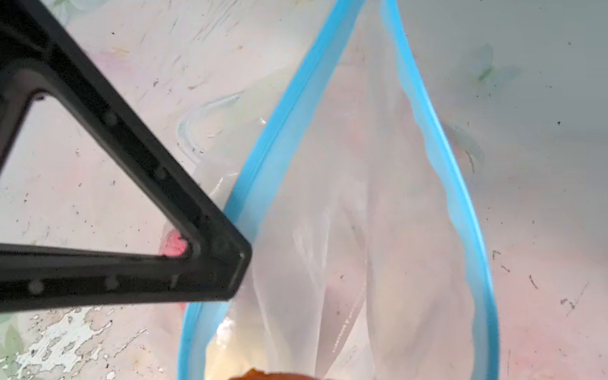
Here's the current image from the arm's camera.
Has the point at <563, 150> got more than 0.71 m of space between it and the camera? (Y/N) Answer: N.
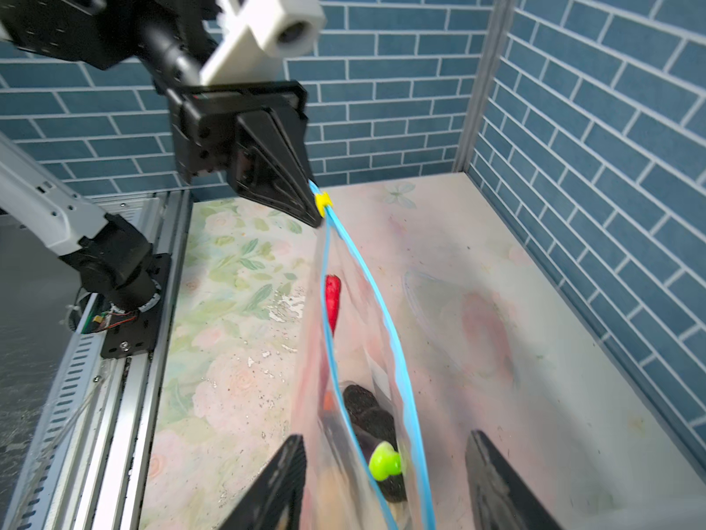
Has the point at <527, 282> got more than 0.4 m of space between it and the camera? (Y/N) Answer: Y.
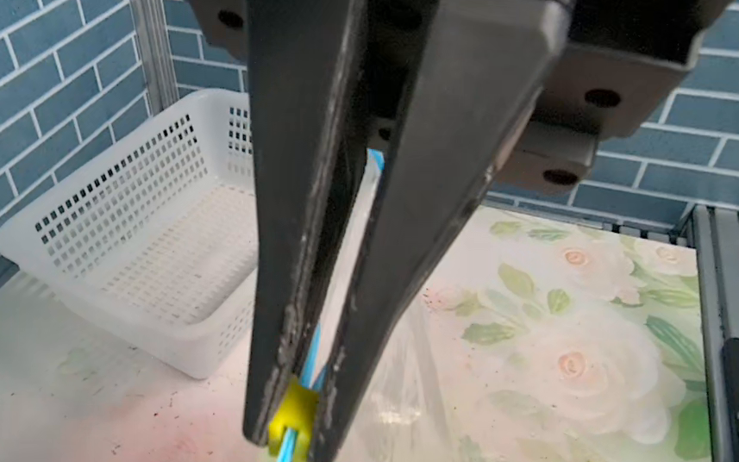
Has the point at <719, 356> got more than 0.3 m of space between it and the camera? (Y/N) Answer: Y.
